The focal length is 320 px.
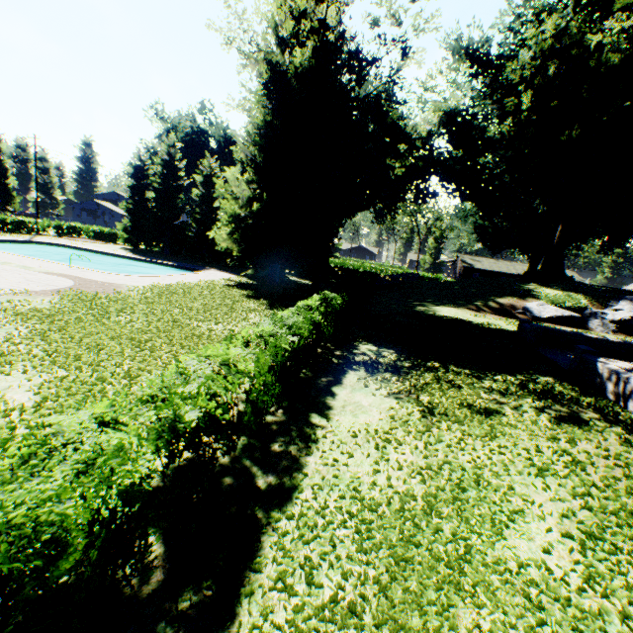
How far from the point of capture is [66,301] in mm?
13570

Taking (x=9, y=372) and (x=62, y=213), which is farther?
(x=62, y=213)

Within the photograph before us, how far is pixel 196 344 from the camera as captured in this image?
415 inches

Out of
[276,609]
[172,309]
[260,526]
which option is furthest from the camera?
[172,309]

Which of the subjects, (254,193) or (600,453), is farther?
(254,193)

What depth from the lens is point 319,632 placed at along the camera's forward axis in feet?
9.77

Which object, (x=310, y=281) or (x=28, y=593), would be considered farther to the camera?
(x=310, y=281)

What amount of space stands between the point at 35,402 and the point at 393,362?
993 cm

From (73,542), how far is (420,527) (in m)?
3.87

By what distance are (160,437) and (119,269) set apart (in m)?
35.3

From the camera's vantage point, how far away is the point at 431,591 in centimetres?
347

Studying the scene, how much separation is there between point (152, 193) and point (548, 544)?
48.6 metres

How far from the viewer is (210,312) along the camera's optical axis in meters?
15.0

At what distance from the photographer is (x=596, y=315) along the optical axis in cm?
2380

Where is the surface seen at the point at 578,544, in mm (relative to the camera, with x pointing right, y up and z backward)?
(3301, -2877, -3994)

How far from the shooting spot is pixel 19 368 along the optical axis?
7512 millimetres

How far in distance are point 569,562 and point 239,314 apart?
562 inches

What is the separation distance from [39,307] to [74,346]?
16.9 ft

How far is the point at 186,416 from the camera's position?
384 centimetres

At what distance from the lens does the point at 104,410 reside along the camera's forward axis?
3633 millimetres

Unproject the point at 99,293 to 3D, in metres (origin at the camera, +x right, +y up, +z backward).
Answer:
(-10.81, 1.16, -15.76)

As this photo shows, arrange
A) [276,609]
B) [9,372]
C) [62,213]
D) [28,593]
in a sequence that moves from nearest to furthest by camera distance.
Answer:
[28,593], [276,609], [9,372], [62,213]

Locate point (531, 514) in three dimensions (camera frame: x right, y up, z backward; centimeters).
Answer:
(313, -289, -461)
